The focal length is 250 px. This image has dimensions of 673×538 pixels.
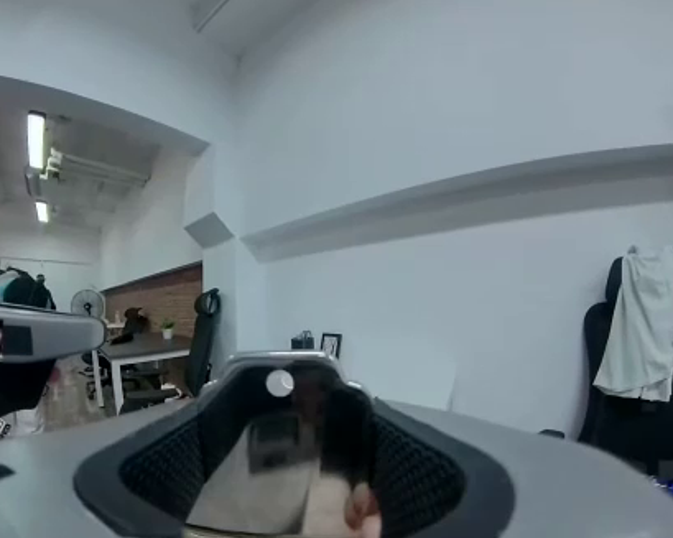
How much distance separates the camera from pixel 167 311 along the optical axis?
2.174 meters

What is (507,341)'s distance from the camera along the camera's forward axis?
0.855 m

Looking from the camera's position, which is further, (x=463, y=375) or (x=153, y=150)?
(x=153, y=150)

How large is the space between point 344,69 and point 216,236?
1.220 m

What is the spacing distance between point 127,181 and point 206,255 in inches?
108.45

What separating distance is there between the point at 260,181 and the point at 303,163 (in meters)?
0.324

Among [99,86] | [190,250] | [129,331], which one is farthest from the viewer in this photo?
[129,331]

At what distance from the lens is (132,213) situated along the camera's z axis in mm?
3006

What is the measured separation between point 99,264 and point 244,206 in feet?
18.291

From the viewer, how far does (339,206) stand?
3.591ft

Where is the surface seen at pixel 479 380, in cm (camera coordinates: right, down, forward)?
(56.9, 42.1, 88.3)

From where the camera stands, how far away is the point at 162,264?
2.156 meters

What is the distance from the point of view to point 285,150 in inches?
50.65

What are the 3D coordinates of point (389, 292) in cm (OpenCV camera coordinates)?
(23.5, 10.1, 111.4)

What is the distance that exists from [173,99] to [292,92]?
2.471ft

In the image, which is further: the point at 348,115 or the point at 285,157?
the point at 285,157

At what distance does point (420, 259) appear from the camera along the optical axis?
3.483 feet

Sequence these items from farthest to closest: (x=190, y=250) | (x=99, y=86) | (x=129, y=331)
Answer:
(x=129, y=331) → (x=190, y=250) → (x=99, y=86)

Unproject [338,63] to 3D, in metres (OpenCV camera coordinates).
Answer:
(0.054, -1.099, 1.137)

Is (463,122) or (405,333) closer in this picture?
(463,122)

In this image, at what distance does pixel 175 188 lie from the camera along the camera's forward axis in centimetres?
216.8

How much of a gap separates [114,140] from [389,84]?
10.887 feet

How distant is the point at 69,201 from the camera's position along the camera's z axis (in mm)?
2972
